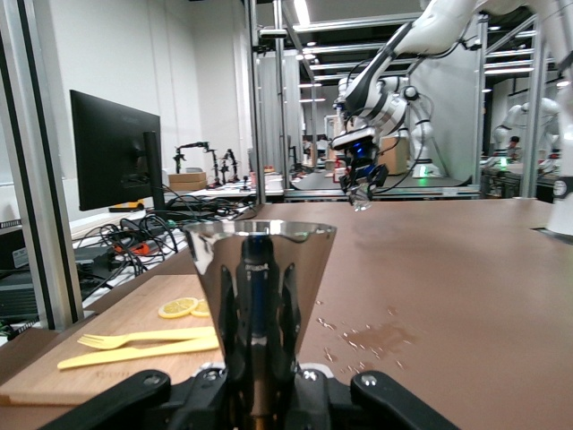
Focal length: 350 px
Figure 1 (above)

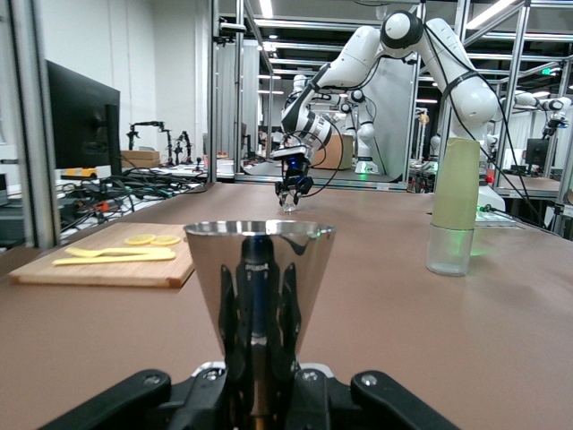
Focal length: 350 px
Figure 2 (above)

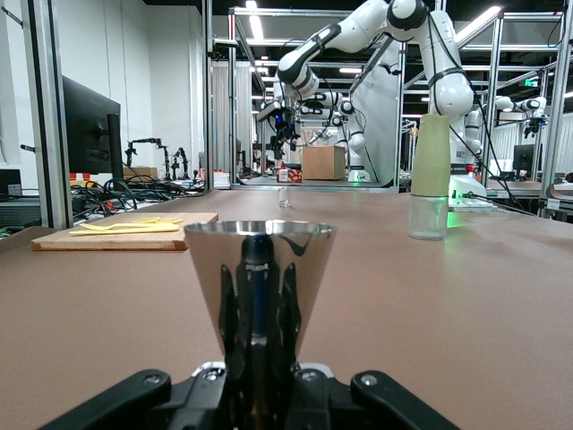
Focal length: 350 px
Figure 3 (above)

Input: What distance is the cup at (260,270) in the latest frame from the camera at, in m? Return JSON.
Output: {"result_m": 0.08}
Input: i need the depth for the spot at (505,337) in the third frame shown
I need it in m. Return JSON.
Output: {"result_m": 0.28}
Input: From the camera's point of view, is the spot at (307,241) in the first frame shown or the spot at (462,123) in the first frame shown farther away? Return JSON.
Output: {"result": "spot at (462,123) in the first frame shown"}
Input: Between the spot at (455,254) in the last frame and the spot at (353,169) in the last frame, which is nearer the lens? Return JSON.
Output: {"result": "spot at (455,254) in the last frame"}
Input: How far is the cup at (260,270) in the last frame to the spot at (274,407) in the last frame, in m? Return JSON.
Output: {"result_m": 0.04}
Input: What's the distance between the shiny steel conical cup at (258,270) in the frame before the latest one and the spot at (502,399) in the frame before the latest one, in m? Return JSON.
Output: {"result_m": 0.32}
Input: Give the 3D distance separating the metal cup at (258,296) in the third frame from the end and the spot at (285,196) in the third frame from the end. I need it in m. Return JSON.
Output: {"result_m": 2.08}
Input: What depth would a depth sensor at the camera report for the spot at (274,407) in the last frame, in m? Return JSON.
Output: {"result_m": 0.10}
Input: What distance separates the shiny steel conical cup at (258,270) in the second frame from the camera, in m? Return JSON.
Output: {"result_m": 0.08}
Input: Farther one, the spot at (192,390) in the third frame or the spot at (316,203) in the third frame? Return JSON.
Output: {"result": "spot at (316,203) in the third frame"}
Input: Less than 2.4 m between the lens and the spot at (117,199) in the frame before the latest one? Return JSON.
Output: {"result": true}
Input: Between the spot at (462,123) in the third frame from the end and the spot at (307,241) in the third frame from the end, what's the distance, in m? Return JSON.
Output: {"result_m": 2.55}
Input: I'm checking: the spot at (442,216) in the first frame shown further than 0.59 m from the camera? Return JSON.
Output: {"result": true}
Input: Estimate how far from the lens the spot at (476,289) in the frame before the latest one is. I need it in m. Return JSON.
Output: {"result_m": 0.54}
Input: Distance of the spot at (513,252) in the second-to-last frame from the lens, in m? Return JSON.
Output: {"result_m": 0.75}
